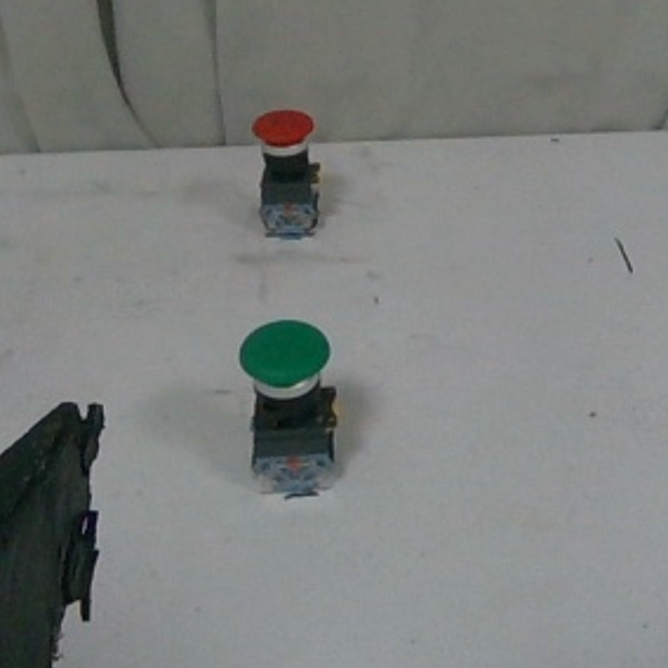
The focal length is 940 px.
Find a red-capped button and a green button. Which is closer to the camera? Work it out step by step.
Red-capped button: at (278, 128), depth ~ 58.1 cm
Green button: at (283, 351), depth ~ 39.8 cm
Comparison: 39.8 < 58.1
Closer to the camera: green button
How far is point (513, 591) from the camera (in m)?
0.380
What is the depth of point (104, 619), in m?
0.374
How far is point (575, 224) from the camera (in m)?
0.616
